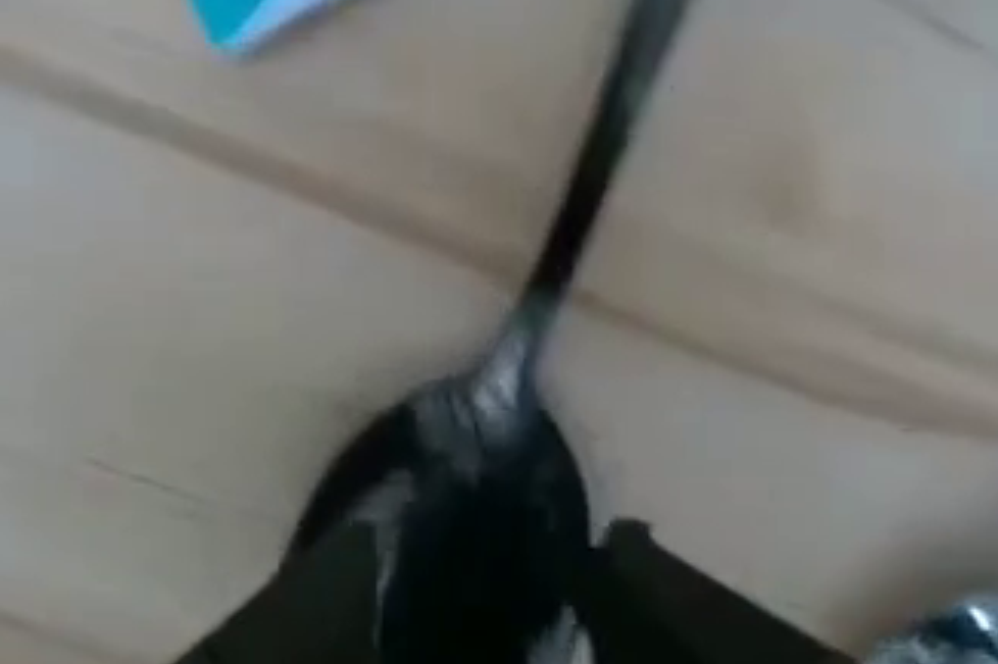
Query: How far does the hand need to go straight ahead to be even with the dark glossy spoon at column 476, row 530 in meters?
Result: 0.023 meters or so.
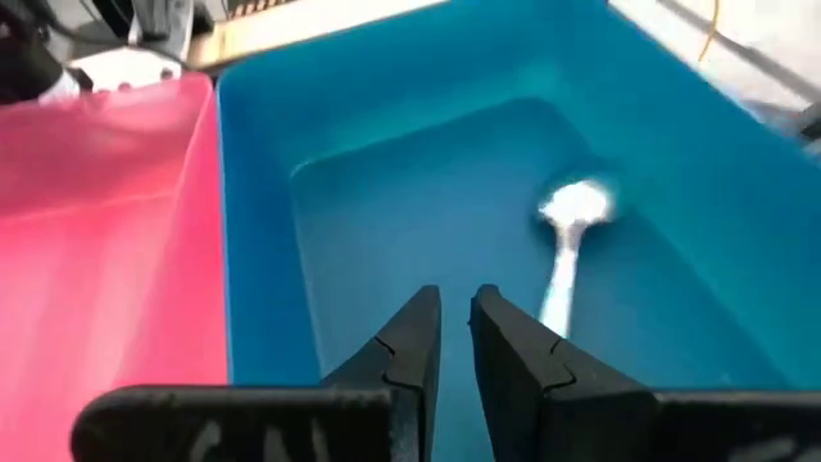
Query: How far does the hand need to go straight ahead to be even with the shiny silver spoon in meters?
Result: 0.076 meters or so.
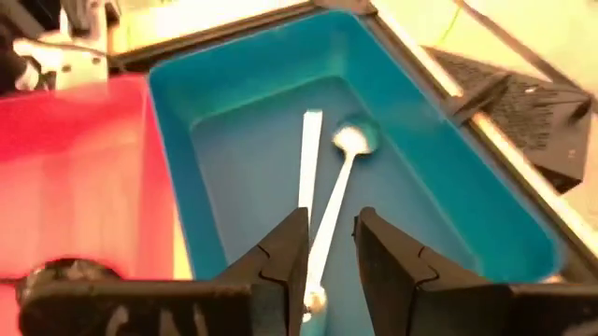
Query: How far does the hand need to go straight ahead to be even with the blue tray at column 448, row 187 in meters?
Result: 0.107 meters or so.
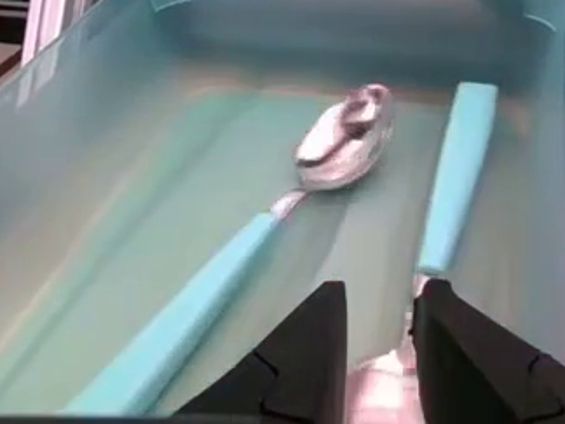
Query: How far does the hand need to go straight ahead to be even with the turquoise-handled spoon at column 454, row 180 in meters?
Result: 0.104 meters or so.
